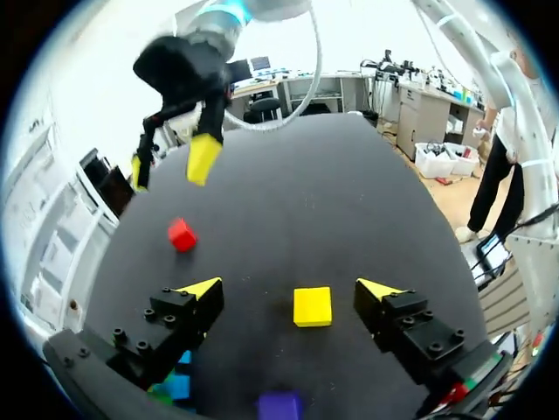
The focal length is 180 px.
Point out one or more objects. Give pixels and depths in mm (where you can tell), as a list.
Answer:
- purple cube (280, 405)
- yellow cube (312, 306): 137 mm

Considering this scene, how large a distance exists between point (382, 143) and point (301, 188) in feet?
0.73

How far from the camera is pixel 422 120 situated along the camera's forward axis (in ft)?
3.83

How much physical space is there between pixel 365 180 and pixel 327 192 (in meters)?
0.07

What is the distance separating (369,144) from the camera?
34.5 centimetres

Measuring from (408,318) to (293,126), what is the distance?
50.2 cm

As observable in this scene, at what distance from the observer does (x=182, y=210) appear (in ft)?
1.00

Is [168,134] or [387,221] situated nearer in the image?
[387,221]

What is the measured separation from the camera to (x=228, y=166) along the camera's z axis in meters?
0.38

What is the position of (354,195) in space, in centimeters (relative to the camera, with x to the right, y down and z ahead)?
(9.6, -2.7, 25.4)

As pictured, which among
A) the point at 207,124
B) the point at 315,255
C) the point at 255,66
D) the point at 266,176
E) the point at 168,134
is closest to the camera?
the point at 207,124

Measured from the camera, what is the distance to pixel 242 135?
496 millimetres

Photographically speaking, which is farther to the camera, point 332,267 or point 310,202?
point 310,202

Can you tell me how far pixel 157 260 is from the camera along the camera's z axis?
0.23 m

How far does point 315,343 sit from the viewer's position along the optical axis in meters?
0.14

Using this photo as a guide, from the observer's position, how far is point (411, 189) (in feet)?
0.79

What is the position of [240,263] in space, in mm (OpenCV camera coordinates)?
(-57, 60, 211)

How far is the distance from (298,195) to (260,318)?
177 mm
